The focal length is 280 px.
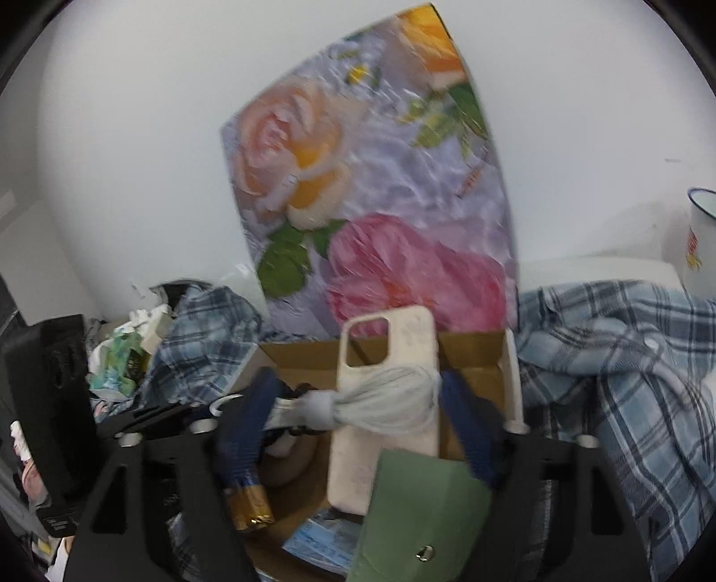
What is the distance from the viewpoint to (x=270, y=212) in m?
0.290

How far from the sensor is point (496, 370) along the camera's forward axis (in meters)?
0.183

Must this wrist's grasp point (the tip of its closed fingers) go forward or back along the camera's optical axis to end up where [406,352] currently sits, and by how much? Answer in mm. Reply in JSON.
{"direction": "forward", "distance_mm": 51}

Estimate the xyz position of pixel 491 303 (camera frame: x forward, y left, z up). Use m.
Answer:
(0.205, -0.108, -0.004)

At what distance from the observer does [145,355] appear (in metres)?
0.412

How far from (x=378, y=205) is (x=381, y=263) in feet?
0.172

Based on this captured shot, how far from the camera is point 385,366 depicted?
17.9cm

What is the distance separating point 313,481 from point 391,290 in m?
0.176

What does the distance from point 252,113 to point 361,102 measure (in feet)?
0.482

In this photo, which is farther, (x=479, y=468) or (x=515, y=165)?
(x=515, y=165)

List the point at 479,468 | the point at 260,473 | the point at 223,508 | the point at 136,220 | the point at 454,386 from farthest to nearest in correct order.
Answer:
the point at 136,220, the point at 260,473, the point at 454,386, the point at 479,468, the point at 223,508

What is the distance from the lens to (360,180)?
22.3cm

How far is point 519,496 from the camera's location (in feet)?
0.150

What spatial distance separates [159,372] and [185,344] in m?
0.065

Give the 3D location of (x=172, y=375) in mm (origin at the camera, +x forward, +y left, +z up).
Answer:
(344, 286, -118)

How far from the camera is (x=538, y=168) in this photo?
0.704 feet

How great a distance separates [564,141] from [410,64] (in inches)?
6.75

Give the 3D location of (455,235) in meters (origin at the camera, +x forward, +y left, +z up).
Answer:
(0.201, -0.076, 0.049)

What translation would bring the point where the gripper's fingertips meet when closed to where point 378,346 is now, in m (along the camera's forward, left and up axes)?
(0.068, -0.014, 0.002)

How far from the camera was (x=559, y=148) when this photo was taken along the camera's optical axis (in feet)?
0.624

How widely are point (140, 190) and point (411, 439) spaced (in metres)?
0.701

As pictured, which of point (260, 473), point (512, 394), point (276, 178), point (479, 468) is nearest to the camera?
point (479, 468)

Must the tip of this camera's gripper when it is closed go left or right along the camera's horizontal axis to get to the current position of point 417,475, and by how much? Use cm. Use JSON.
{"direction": "right", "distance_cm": 3.0}

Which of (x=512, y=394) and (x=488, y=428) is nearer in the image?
(x=488, y=428)

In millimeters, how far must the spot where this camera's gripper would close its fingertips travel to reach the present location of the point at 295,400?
65

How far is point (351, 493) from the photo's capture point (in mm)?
144

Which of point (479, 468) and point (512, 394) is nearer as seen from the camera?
point (479, 468)
